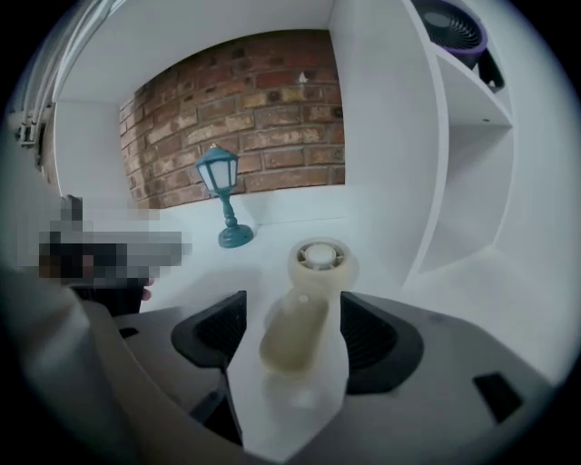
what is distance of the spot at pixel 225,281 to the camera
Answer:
roughly 182mm
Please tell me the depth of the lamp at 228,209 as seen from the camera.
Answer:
roughly 254mm
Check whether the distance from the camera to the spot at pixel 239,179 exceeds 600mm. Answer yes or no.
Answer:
no
